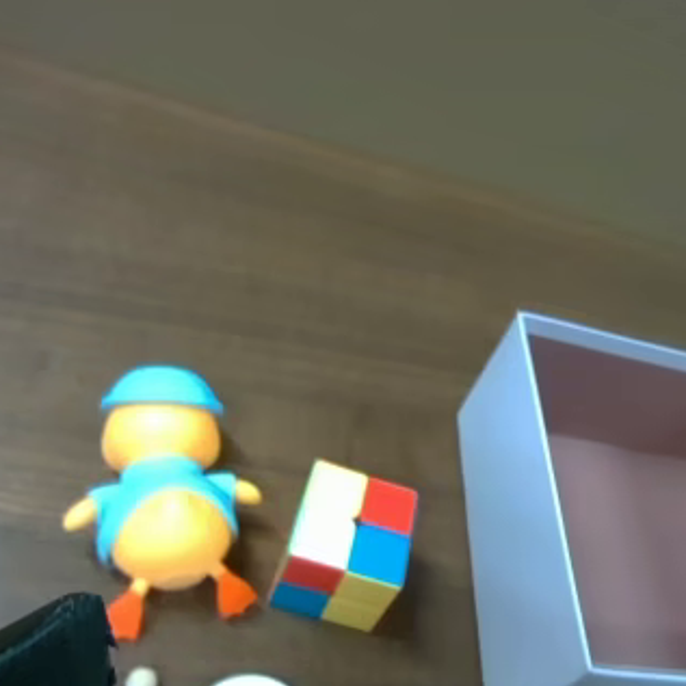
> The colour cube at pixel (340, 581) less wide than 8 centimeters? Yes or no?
Yes.
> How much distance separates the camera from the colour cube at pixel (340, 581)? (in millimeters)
That's 293 millimeters.
